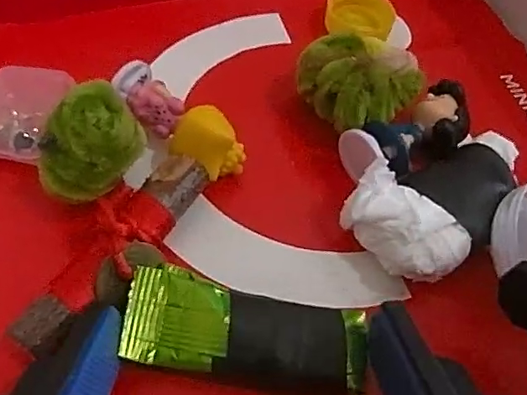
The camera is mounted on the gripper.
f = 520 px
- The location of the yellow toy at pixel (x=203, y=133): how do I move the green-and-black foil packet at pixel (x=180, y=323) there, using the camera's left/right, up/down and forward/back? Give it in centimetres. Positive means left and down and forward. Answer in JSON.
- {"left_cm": -0.3, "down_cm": -4.8, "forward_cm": 3.4}
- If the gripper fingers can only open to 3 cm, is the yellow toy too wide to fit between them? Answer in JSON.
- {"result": false}
